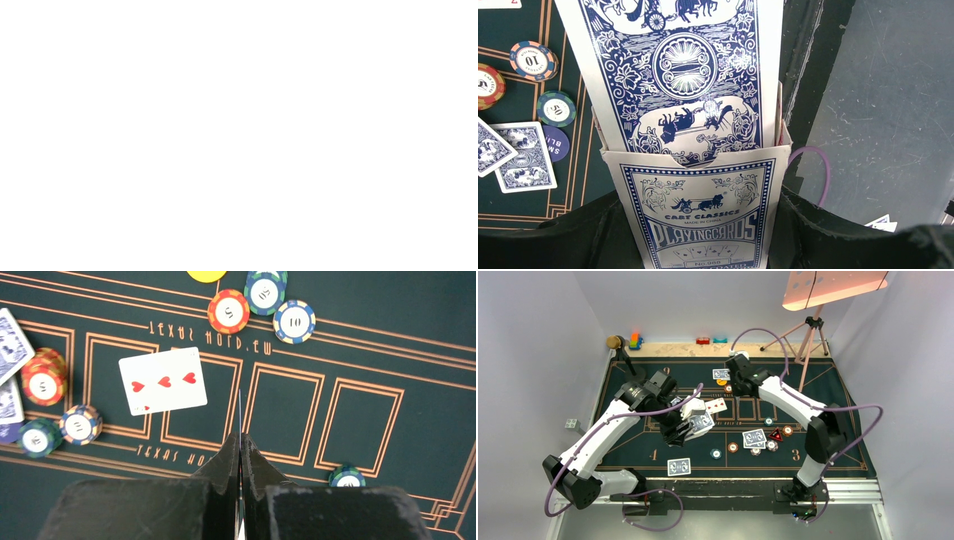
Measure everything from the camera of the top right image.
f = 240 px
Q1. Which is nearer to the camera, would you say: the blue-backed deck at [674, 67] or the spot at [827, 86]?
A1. Looks like the blue-backed deck at [674, 67].

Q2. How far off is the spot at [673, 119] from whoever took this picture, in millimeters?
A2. That's 84 millimeters.

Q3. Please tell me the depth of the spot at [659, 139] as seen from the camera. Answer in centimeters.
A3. About 8.5 centimeters.

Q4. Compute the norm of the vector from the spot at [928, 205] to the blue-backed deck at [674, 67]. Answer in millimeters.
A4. My estimate is 647 millimeters.

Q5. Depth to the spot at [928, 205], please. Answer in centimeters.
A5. Roughly 50.5 centimeters.

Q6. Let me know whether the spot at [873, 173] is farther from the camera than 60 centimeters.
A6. no

